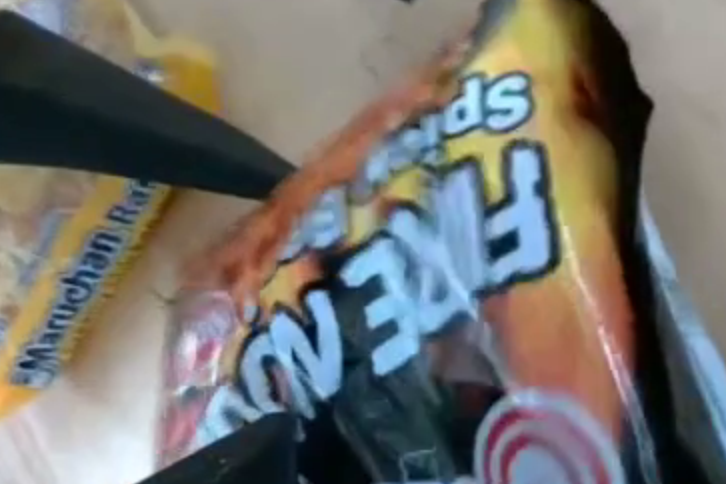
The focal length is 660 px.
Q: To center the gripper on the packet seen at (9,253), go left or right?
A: left
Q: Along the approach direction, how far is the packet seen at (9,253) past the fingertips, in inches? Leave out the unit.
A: 3.1
